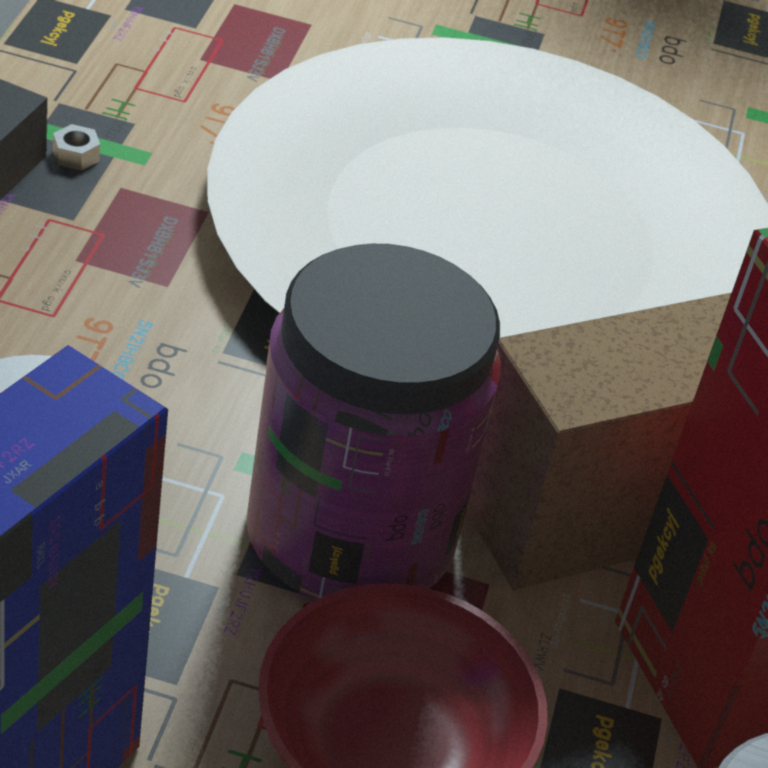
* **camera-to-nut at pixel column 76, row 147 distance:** 85.7 cm
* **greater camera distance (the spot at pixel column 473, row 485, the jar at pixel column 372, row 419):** the spot at pixel column 473, row 485
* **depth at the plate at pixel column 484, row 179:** 89.3 cm
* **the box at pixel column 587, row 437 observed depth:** 66.4 cm
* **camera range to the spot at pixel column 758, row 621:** 61.2 cm
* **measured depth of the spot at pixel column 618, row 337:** 69.6 cm
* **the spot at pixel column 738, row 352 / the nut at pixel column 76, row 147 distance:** 37.6 cm
